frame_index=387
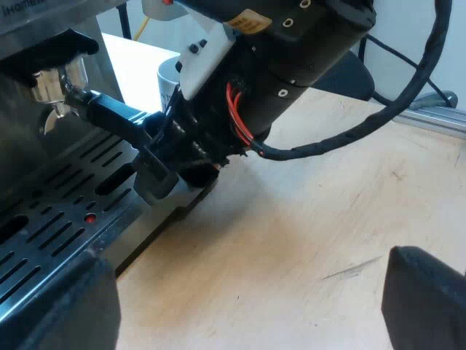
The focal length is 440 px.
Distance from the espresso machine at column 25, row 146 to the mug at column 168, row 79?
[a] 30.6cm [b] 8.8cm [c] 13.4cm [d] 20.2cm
d
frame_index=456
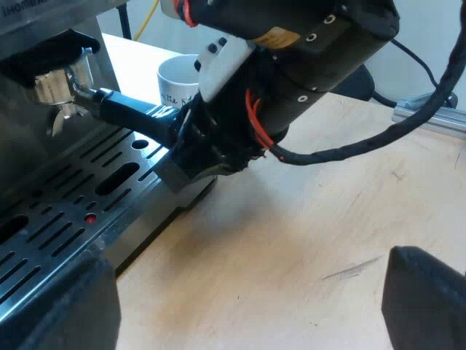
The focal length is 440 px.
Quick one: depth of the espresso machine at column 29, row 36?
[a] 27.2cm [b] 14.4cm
a
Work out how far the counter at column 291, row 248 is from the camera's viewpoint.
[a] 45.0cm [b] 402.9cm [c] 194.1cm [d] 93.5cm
a
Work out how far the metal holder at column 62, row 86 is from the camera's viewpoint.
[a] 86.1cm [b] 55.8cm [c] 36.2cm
c
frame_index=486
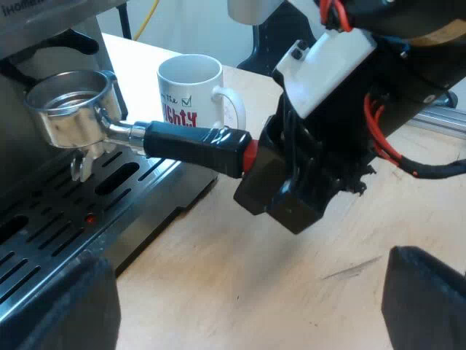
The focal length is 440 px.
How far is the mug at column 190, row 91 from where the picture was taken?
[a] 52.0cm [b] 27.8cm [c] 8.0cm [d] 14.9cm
a
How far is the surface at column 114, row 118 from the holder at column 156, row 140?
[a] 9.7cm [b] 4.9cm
b
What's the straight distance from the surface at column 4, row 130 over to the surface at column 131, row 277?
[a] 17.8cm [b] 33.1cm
a
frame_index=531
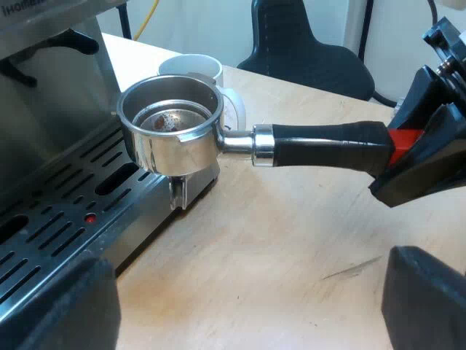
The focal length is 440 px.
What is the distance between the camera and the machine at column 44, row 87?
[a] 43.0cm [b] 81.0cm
a
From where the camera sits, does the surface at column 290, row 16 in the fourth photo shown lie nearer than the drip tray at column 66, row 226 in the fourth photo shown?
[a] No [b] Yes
a
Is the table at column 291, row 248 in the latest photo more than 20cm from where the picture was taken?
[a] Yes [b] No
a
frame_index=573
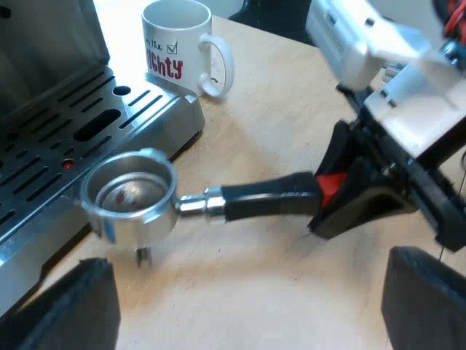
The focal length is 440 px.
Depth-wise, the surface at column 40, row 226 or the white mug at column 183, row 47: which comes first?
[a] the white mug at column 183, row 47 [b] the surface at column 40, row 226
b
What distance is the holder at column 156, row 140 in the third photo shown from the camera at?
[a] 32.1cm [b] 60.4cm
a
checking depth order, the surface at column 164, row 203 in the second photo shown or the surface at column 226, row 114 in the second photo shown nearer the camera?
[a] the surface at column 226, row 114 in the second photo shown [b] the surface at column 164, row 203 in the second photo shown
a
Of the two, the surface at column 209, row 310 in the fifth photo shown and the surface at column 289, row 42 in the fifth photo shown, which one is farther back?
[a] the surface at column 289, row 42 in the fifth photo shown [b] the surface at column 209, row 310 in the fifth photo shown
a
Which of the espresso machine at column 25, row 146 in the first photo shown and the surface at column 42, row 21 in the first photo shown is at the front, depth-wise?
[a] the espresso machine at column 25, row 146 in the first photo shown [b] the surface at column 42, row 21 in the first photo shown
b
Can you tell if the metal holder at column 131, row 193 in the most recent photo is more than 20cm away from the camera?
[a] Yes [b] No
a
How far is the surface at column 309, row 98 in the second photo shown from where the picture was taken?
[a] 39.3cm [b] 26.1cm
b
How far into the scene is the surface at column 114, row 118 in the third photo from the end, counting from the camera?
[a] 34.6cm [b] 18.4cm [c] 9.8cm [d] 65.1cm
a
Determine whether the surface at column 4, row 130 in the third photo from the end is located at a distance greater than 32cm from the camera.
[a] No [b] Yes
b
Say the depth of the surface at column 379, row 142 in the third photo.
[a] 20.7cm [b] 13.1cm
a
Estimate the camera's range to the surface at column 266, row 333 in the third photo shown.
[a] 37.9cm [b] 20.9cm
a
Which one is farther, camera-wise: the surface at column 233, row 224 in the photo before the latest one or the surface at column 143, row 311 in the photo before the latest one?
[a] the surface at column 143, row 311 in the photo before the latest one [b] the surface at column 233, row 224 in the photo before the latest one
b
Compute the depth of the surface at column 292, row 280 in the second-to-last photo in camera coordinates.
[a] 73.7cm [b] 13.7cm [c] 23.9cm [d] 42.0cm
d
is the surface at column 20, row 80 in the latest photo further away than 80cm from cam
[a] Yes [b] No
b
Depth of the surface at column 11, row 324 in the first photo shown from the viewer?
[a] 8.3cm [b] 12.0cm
a
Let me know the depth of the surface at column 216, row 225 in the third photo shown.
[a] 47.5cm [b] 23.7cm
a
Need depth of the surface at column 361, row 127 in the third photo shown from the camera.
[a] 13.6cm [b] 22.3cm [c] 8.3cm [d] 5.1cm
b
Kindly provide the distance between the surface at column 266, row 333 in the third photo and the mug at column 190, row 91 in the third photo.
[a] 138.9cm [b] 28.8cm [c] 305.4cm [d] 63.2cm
b
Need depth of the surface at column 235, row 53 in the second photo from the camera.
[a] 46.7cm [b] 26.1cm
b
